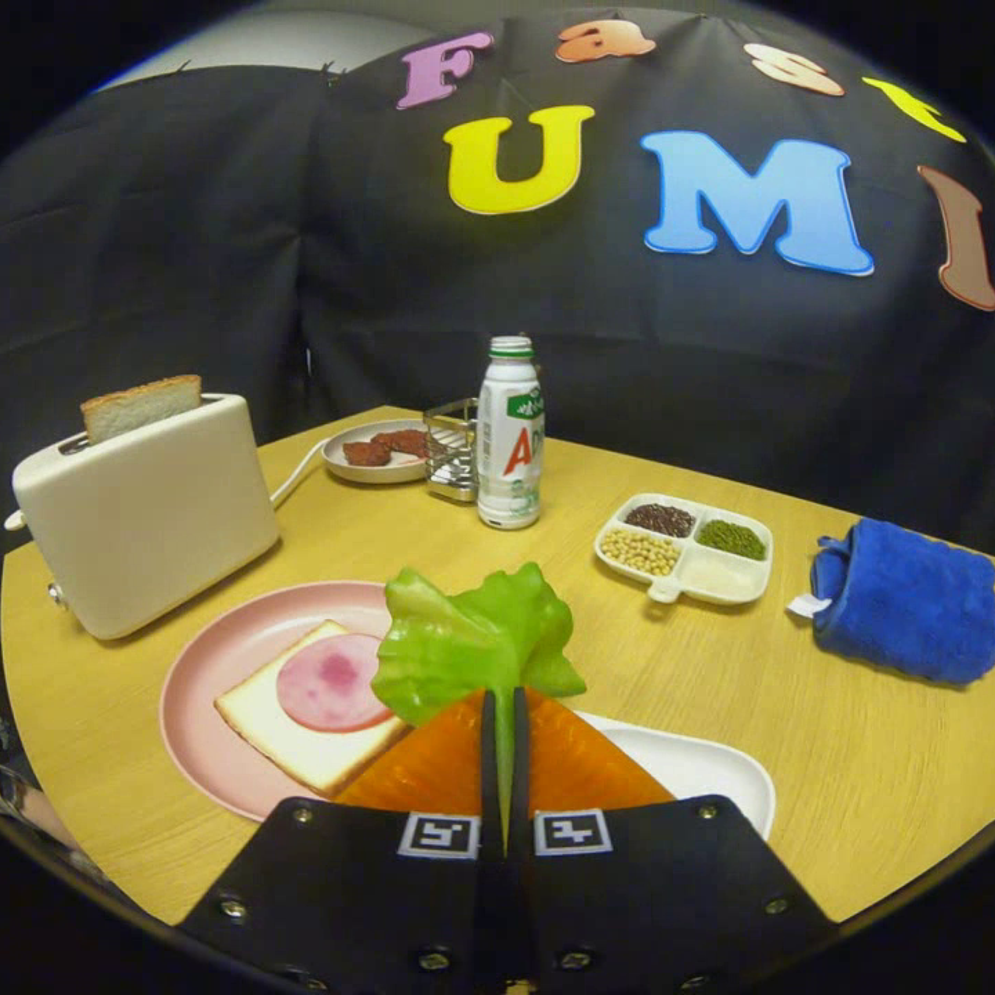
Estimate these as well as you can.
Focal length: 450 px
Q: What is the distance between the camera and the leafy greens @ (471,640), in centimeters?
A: 16.5
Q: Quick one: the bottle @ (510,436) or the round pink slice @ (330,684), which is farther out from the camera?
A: bottle
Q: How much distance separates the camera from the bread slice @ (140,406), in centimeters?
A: 24.9
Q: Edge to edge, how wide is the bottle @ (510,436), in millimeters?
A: 62
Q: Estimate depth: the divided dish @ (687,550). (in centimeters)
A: 37.8
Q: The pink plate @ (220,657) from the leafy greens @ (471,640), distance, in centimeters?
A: 20.7
